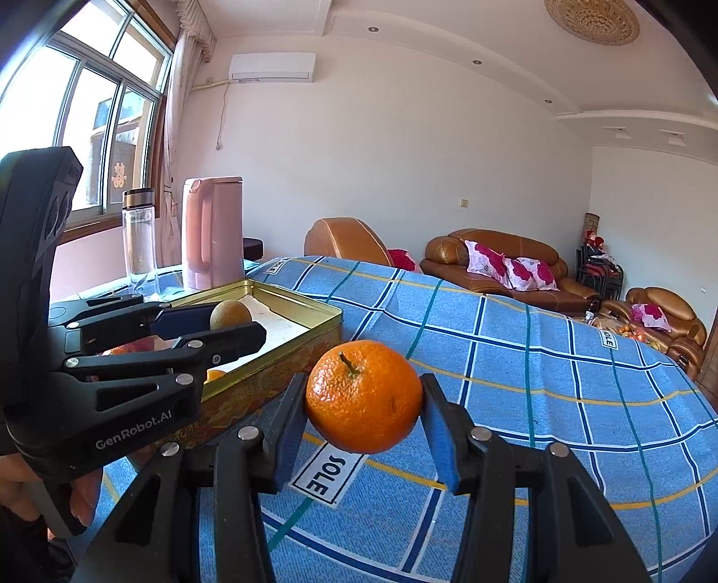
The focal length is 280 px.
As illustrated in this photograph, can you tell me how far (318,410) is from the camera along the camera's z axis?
9.4cm

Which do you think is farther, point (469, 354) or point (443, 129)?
point (443, 129)

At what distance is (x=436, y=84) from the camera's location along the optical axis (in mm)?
2126

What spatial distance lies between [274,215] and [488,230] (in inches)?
86.95

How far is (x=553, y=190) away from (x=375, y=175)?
2534mm

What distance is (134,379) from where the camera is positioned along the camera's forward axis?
2.90 inches

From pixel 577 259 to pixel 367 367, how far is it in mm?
4251

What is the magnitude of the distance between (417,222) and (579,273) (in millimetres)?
2509

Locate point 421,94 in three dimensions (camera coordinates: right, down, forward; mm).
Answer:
(604, -2203, 2156)

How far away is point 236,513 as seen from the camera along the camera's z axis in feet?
0.140

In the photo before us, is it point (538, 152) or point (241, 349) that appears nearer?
point (241, 349)

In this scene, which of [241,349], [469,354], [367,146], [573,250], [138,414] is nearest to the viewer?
[138,414]

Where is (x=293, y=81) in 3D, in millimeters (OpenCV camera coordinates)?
(-642, -2124, 1864)

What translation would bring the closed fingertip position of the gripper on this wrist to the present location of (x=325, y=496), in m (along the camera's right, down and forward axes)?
(-0.026, 0.092, 0.027)

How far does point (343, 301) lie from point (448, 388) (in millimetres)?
218

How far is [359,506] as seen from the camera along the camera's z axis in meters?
0.150

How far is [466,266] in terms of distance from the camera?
2.420 m

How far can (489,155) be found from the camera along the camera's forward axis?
254.2 cm

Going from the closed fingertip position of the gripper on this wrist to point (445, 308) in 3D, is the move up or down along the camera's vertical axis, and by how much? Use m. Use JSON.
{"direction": "up", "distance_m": 0.037}

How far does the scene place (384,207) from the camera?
256.2cm

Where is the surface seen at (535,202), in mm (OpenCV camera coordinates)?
(2234, -1381, 2851)

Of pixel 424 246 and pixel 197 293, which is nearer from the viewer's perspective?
pixel 197 293

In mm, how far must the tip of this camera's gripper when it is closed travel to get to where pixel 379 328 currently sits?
256

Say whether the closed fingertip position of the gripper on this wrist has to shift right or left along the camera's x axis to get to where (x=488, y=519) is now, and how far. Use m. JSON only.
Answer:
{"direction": "right", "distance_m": 0.026}

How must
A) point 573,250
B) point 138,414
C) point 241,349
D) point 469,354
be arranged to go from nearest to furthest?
point 138,414 → point 241,349 → point 469,354 → point 573,250

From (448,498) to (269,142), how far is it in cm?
271.0

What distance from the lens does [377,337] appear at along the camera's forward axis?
1.208 feet
